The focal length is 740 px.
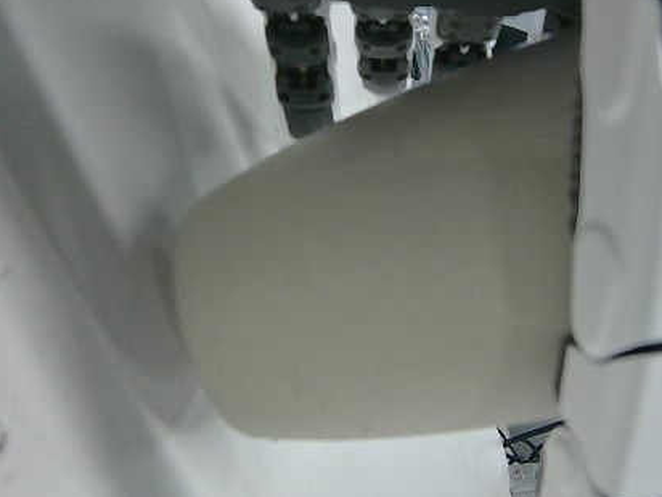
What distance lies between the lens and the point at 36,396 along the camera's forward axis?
123 mm

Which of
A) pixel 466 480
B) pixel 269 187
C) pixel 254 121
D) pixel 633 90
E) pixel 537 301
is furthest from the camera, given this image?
pixel 466 480

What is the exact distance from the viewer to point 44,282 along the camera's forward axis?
0.425ft

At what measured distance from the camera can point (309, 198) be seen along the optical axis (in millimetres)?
124

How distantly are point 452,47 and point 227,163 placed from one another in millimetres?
78

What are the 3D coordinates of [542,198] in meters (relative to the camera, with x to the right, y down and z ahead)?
(0.031, -0.007, 0.107)

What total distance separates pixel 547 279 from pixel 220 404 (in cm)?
6.6

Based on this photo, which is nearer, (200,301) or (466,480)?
(200,301)

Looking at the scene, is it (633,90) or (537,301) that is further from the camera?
(537,301)

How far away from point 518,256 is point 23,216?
81 mm

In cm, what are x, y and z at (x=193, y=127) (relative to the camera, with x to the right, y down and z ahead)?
(-3.6, -3.2, 19.6)

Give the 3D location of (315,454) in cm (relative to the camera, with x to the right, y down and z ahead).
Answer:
(-0.4, 6.4, 23.7)

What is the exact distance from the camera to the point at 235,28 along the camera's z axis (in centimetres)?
23.7

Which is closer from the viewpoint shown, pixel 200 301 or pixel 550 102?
pixel 550 102

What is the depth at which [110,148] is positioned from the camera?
0.511 feet

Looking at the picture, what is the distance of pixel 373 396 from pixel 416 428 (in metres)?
0.012

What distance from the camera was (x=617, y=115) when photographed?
0.075 m

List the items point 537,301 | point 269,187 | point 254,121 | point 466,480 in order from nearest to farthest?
point 537,301 < point 269,187 < point 254,121 < point 466,480

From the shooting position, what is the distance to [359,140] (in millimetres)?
124

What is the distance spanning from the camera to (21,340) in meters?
0.122

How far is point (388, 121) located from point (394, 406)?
0.048m

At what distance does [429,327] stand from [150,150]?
86 mm

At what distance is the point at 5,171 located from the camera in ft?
0.410
